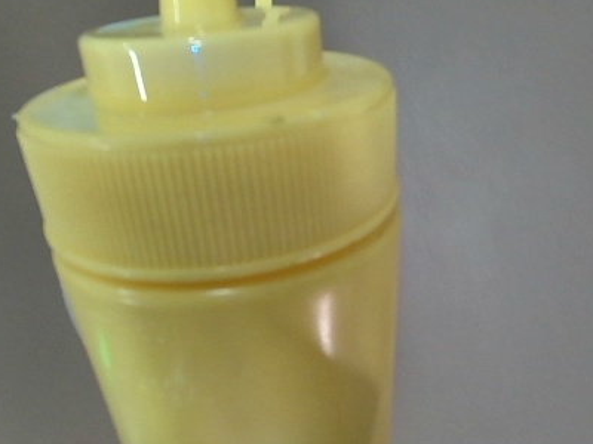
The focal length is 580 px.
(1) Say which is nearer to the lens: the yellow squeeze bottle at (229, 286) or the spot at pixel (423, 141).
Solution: yellow squeeze bottle at (229, 286)
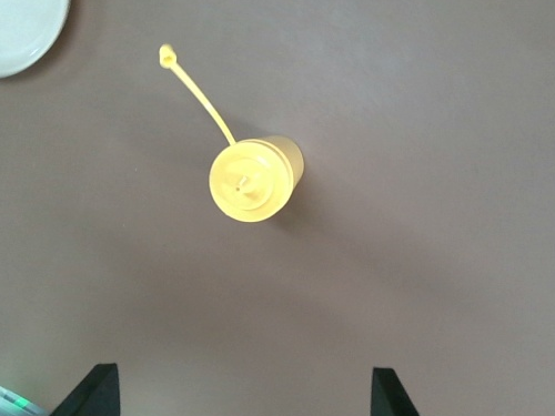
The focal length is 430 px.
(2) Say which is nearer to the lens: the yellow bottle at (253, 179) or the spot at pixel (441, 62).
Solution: yellow bottle at (253, 179)
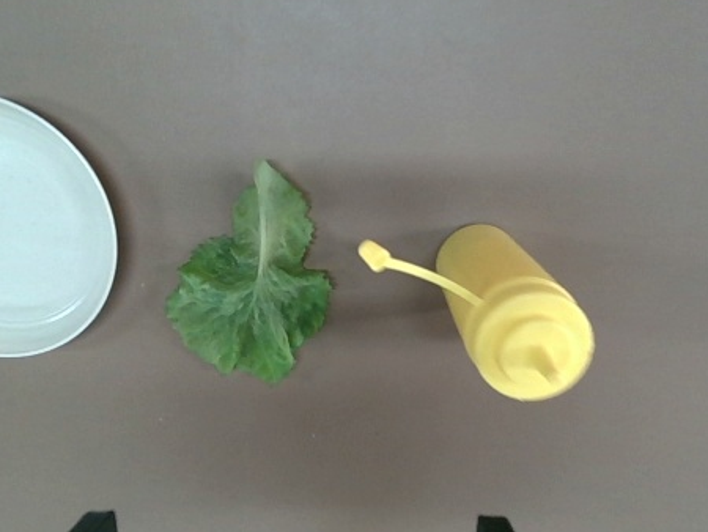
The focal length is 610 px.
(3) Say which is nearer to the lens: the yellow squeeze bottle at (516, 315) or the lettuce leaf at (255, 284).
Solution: yellow squeeze bottle
